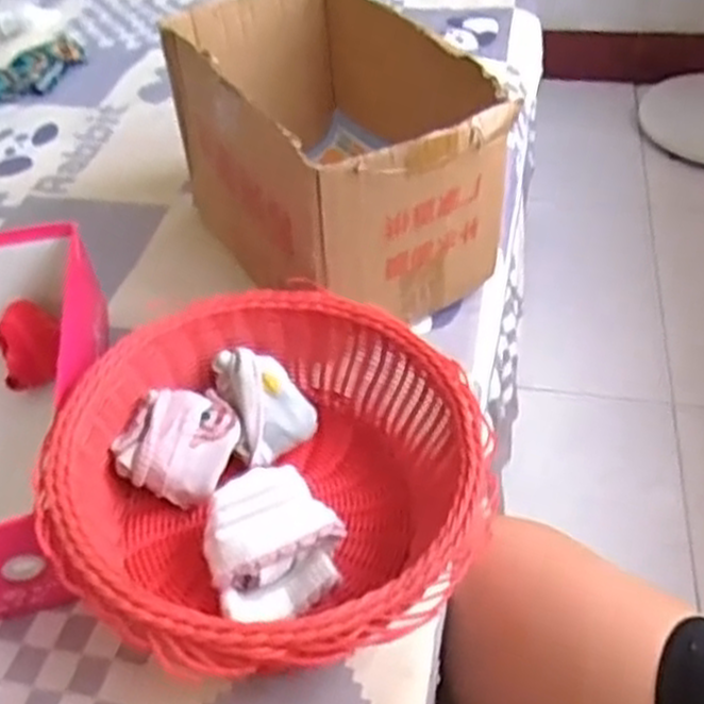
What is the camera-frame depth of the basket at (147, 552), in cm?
56.3
